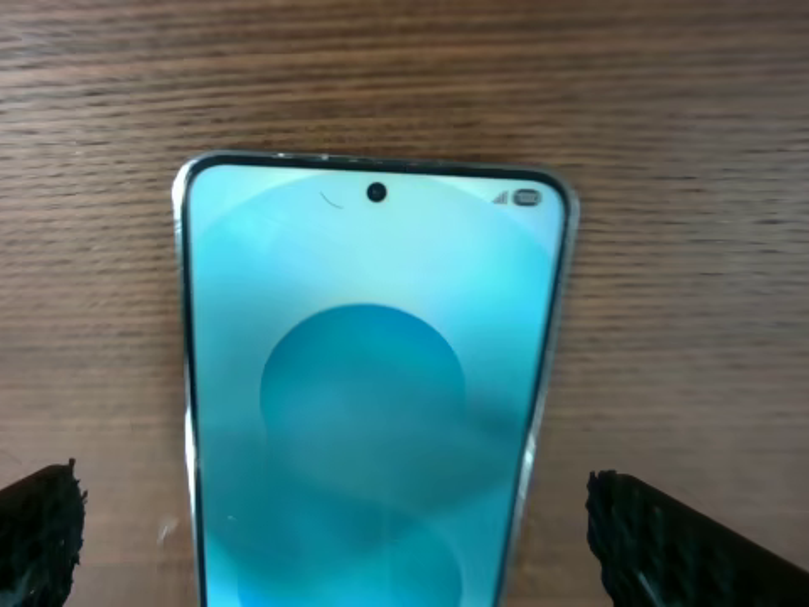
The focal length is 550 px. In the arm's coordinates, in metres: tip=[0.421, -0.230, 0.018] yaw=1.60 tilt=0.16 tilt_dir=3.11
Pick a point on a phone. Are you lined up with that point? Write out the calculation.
Phone: pixel (373, 268)
Going straight down, the gripper lands at: (341, 447)
Gap right in the picture ~ 0.005 m
Gap up in the picture ~ 0.038 m
Picture right, in the arm's axes = (cos(yaw), sin(yaw)) = (cos(1.60), sin(1.60)) = (-0.029, 1.000)
Picture up, in the arm's axes = (-sin(yaw), cos(yaw)) = (-1.000, -0.029)
Move = gap right * picture right + gap up * picture up = 0.005 * (-0.029, 1.000) + 0.038 * (-1.000, -0.029) = (-0.038, 0.004) m
New position = tip + move = (0.421, -0.230) + (-0.038, 0.004) = (0.383, -0.226) m
Distance to move = sqrt((-0.038)**2 + 0.004**2) = 0.038 m
Lined up (within 0.02 m)? 0.038 >= 0.02, so no
